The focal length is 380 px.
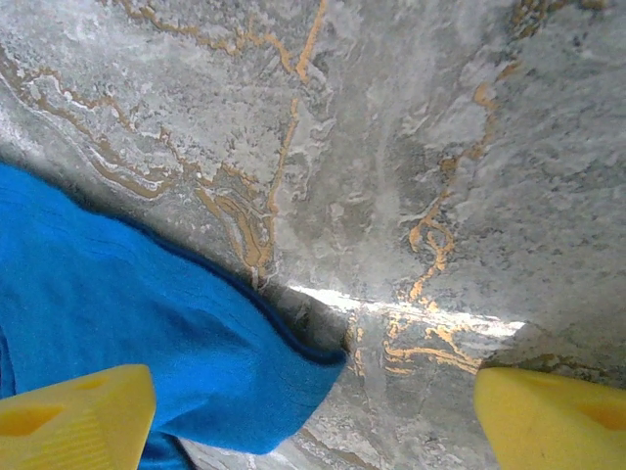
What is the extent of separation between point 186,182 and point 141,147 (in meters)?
0.018

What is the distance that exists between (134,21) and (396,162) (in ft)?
0.243

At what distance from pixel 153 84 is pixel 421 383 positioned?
0.347 feet

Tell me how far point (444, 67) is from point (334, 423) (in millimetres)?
108

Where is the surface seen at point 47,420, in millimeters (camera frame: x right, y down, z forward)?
(-50, 35, 71)

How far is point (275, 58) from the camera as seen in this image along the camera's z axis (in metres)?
0.081

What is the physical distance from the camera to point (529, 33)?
6.0 centimetres

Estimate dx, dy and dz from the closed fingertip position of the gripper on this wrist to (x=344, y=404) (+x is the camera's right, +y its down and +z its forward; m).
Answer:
(0.008, 0.017, 0.024)

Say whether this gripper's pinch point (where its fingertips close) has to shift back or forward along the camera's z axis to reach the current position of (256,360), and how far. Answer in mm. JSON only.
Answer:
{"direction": "forward", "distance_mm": 28}

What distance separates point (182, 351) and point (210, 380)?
16 millimetres

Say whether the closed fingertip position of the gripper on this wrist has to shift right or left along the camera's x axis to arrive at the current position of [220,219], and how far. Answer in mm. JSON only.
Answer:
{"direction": "left", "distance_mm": 28}

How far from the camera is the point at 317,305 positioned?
10.5cm

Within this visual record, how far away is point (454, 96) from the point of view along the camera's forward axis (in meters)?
0.069

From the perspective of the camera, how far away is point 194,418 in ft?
0.493

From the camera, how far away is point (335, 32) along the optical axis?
0.074 meters

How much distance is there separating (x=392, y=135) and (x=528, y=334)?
0.051m

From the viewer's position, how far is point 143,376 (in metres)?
0.089

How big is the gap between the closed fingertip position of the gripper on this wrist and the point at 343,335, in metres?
0.016

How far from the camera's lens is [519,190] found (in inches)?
2.77

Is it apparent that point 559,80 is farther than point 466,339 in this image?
No

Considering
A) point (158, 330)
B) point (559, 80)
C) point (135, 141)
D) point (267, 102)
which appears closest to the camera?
point (559, 80)

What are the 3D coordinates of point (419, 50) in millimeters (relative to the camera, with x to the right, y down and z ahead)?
(19, -33, 68)

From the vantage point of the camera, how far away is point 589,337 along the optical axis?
75 mm

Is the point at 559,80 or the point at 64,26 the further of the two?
the point at 64,26

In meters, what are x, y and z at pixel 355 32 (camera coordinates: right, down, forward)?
(0.008, -0.038, 0.072)

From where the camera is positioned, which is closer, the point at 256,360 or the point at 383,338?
the point at 383,338

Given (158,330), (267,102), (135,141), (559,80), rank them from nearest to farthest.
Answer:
(559,80) < (267,102) < (135,141) < (158,330)
